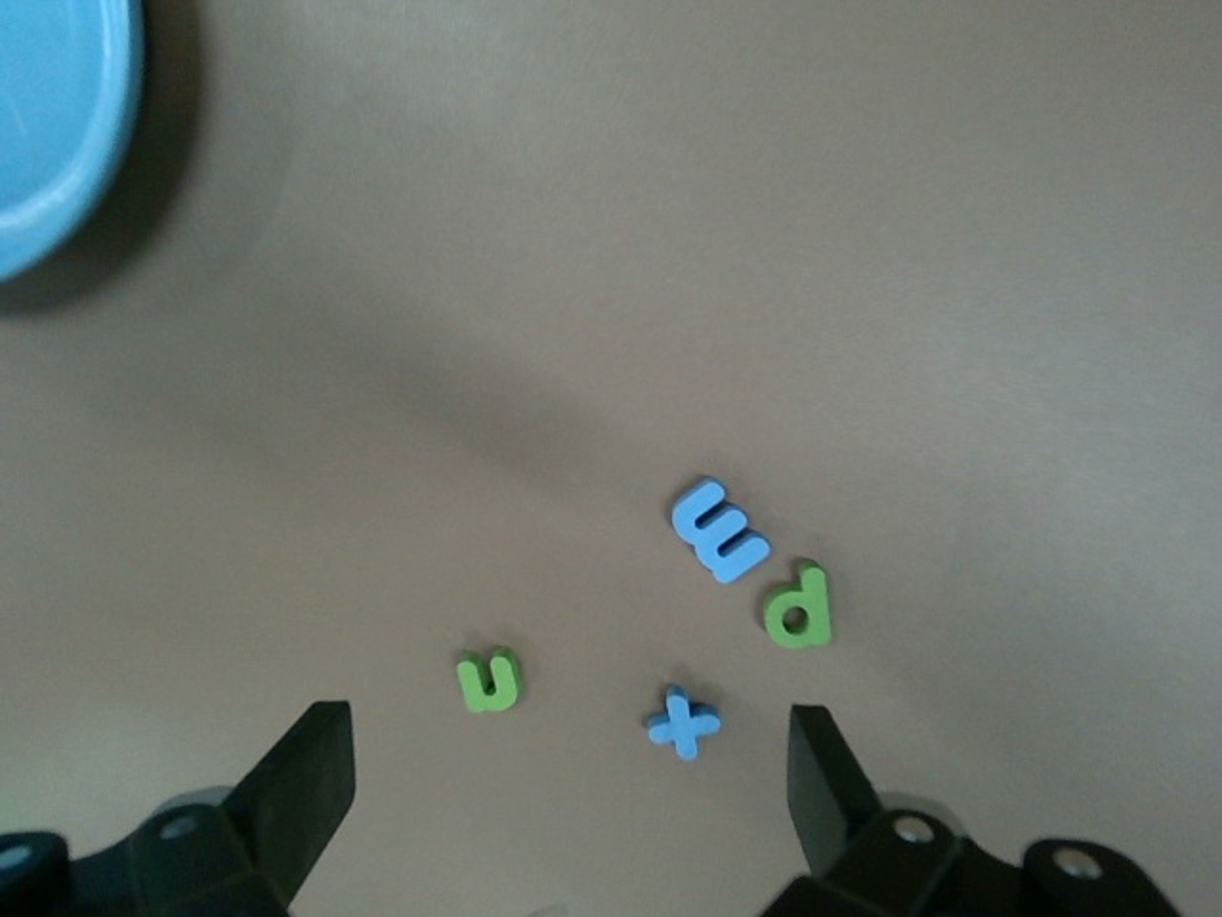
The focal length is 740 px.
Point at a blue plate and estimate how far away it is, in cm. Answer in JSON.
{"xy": [69, 52], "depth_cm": 26.0}
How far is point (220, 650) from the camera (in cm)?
32.0
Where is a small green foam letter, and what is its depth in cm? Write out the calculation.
Pixel: (489, 682)
Edge pixels: (460, 685), (519, 677)
Size in the image = √((519 − 460)² + (685 − 677)²) = 60 px
True size ≈ 2.5 cm
Depth = focal length × true size / size in the image = 740 × 2.5 / 60 = 30.8 cm
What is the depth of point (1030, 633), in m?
0.281
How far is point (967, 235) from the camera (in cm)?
25.0
